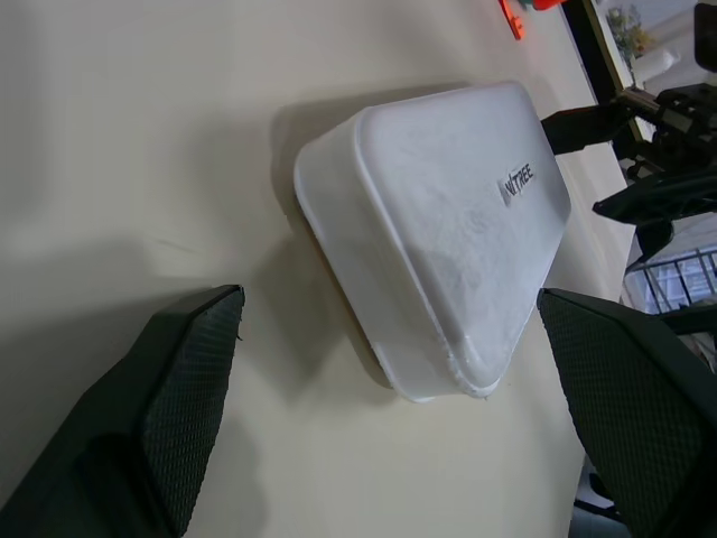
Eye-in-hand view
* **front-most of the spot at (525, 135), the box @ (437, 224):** The box @ (437, 224)
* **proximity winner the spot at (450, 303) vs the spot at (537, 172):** The spot at (450, 303)
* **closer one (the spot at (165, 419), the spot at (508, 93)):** The spot at (165, 419)
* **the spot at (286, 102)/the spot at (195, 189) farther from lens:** The spot at (286, 102)
